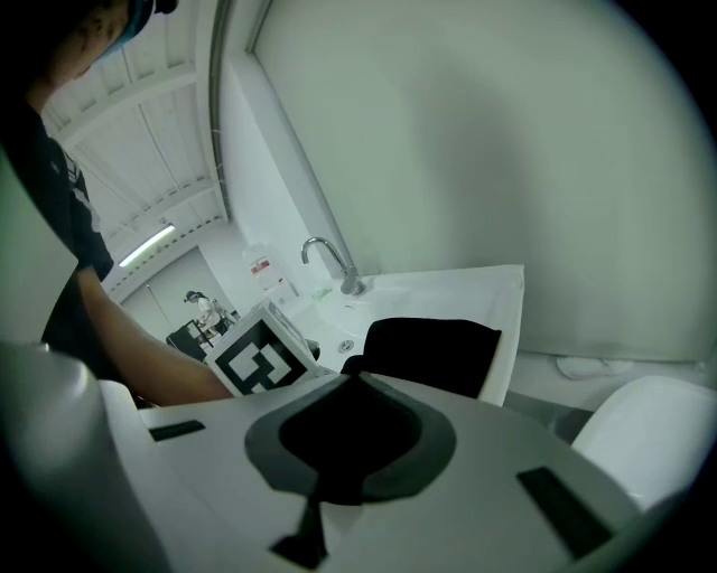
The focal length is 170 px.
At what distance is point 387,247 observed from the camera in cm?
67.0

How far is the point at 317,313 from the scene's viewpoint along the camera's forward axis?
2.698 ft

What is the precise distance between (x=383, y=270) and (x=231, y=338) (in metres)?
0.699

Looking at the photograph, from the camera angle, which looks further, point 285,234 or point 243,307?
point 243,307

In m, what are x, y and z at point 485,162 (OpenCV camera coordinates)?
(0.299, -0.291, 0.287)

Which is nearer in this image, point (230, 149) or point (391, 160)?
point (391, 160)

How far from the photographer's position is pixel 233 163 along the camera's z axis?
119.9cm

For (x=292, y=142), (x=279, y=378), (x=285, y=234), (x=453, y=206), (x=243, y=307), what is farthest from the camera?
(x=243, y=307)

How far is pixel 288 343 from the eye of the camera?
0.366 ft

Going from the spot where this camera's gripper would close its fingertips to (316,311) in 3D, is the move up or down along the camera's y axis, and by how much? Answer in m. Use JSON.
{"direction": "down", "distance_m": 0.074}

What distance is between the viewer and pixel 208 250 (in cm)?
325.0

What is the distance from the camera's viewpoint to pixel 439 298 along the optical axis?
39.2cm

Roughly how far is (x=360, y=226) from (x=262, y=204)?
2.854ft

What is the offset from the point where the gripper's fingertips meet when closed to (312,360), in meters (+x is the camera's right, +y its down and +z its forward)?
(-0.026, 0.001, 0.007)

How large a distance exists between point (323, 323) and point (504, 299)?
72.8 centimetres

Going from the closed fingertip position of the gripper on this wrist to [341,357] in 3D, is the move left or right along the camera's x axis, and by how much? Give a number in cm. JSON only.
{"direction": "left", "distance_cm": 5.3}

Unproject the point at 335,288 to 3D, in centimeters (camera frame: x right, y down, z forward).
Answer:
(-11.0, 0.9, 81.5)

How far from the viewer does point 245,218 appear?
1.886m

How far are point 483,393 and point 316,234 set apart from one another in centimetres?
81.8

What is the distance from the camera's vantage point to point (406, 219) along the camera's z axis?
0.538m

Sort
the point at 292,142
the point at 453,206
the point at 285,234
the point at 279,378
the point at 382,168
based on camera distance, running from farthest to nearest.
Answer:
the point at 285,234 → the point at 292,142 → the point at 382,168 → the point at 453,206 → the point at 279,378

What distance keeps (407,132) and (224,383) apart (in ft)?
2.032

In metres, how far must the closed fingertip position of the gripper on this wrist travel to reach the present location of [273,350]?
0.053

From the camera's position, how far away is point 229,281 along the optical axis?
352.2cm

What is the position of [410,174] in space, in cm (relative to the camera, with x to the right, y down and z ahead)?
(15.6, -33.5, 43.7)

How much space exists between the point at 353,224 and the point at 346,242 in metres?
0.131

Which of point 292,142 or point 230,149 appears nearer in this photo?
point 292,142
